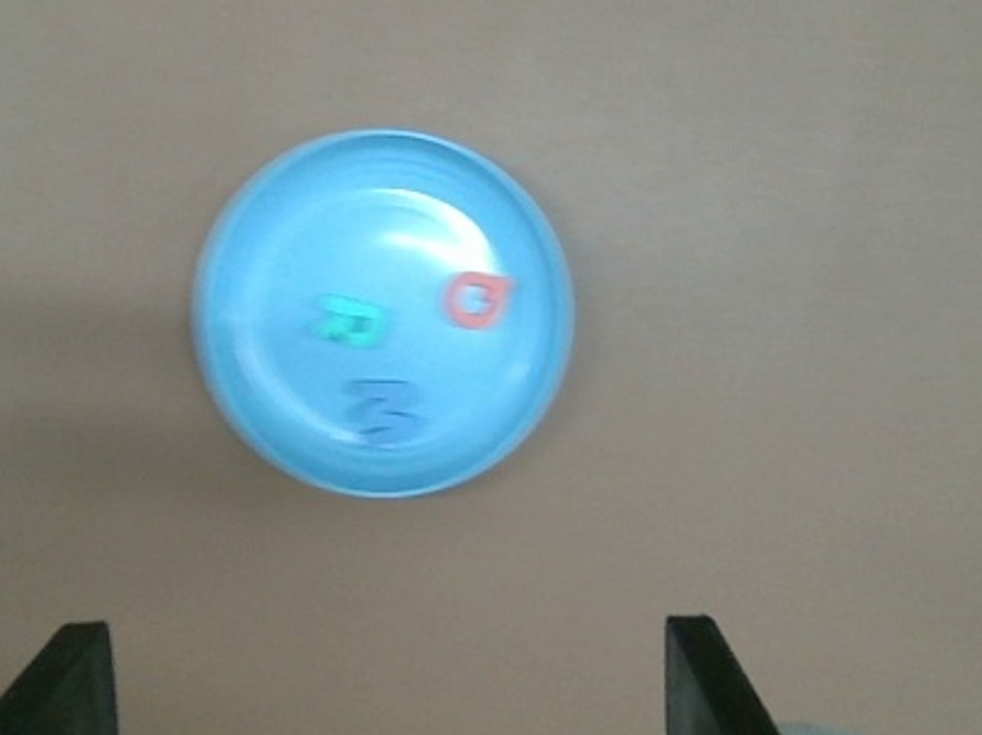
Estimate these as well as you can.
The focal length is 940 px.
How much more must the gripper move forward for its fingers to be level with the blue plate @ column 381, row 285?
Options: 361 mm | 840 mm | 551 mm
361 mm
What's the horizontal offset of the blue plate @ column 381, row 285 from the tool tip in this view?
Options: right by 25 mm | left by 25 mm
left by 25 mm
